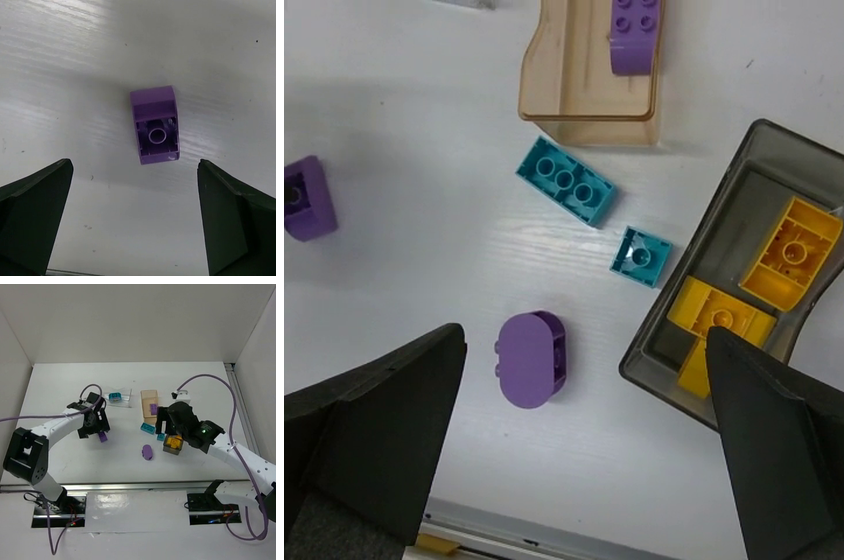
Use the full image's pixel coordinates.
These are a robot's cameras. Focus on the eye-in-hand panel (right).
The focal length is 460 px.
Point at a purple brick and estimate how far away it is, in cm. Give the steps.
Location: (635, 30)
Endpoints: (610, 38), (656, 38)
Size in the image = 656 − 610 = 46 px
Physical size ≈ 3.0 cm
Distance = focal length × physical size ÷ size in the image = 460 × 3.0 ÷ 46 = 30.0 cm
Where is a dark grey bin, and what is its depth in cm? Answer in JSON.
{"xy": [836, 157], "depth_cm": 23.3}
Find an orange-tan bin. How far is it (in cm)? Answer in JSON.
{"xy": [579, 70], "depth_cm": 32.5}
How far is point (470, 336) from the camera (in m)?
0.342
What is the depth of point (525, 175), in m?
0.316
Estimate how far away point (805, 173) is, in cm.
27.7
